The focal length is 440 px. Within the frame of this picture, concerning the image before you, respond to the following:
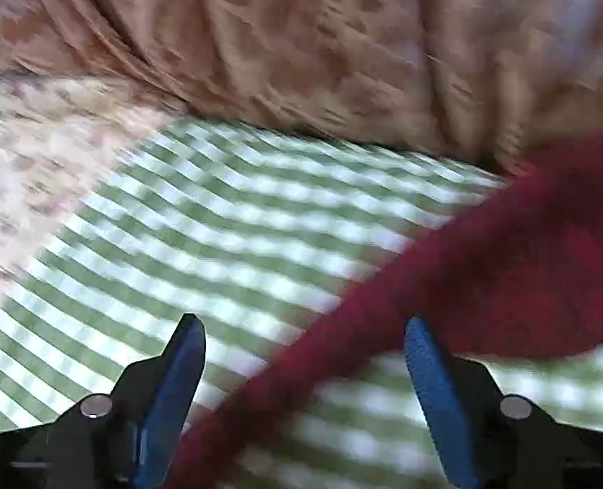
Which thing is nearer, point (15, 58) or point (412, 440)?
point (412, 440)

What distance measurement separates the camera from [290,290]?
29.8 centimetres

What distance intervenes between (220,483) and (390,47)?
30.1cm

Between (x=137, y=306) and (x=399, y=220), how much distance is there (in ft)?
0.676

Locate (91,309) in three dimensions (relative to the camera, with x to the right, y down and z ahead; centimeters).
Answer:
(-16.3, 5.3, 30.7)

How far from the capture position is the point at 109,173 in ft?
1.303

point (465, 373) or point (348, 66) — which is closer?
point (465, 373)

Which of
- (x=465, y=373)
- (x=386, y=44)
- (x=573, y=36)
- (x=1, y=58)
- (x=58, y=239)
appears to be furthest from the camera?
(x=1, y=58)

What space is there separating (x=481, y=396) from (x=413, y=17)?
0.245 metres

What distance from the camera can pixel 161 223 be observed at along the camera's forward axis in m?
0.350

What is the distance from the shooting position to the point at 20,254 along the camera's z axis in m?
0.357

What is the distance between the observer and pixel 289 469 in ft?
0.737

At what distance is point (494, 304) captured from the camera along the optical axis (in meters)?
0.252

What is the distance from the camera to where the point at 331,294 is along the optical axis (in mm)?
291

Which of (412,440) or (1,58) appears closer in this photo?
(412,440)

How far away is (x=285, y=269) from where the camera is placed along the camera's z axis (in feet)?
1.014

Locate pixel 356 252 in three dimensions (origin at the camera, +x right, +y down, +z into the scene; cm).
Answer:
(3.9, 0.6, 30.8)

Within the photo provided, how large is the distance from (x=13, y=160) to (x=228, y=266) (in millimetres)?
378

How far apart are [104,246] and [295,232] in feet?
0.535

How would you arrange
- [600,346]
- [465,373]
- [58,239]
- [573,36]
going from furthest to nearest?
[58,239] → [600,346] → [573,36] → [465,373]

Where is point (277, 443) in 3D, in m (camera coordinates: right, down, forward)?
(-0.014, 0.117, 0.235)

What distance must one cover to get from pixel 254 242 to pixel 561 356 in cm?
23.2

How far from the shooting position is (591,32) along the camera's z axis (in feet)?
0.634
